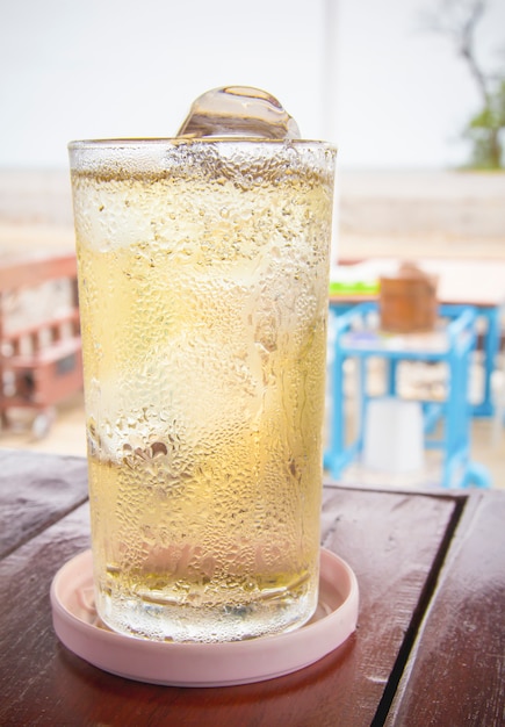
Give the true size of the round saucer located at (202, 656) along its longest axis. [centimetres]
8.7
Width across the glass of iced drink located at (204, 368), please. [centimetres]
6.9
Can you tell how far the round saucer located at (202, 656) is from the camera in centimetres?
36.4
